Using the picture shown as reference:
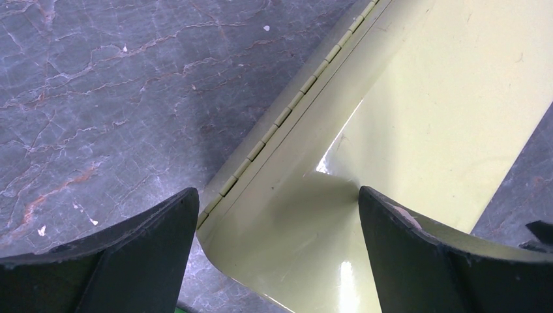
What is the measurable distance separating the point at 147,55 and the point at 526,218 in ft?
1.92

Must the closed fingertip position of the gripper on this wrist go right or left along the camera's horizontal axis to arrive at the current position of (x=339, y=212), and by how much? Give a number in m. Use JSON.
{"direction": "right", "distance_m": 0.032}

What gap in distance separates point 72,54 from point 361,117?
0.30 meters

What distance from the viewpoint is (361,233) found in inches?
6.01

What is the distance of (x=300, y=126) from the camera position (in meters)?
0.14

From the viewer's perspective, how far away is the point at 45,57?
11.07 inches

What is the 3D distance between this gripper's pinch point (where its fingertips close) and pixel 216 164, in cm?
18.9

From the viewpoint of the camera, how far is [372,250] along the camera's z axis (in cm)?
12.5

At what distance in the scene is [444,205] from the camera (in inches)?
6.93

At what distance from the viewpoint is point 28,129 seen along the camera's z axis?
0.916ft

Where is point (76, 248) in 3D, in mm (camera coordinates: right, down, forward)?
(-54, 24, 73)

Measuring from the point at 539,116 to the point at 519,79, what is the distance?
3.8 cm

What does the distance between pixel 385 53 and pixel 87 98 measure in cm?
29.3

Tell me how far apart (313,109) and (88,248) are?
0.366 feet

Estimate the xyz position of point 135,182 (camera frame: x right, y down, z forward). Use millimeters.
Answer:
(-158, 28, 304)

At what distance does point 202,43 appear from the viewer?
1.038 feet

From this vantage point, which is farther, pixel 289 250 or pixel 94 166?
pixel 94 166

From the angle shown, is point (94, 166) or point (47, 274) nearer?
point (47, 274)

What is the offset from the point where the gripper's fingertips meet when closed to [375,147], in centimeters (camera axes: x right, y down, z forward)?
(5.2, -2.4, 0.1)

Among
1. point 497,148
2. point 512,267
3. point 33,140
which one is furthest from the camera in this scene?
point 33,140

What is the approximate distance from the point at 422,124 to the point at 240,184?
108 mm

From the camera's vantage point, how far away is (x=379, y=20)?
0.16 metres

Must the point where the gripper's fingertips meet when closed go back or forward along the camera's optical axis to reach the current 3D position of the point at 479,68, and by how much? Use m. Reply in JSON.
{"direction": "forward", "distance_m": 0.022}

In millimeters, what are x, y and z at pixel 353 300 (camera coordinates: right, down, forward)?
(40, 80, 157)

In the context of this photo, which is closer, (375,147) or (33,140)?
(375,147)

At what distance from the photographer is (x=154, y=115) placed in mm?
307

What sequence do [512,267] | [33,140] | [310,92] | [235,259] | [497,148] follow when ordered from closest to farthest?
[512,267] < [235,259] < [310,92] < [497,148] < [33,140]
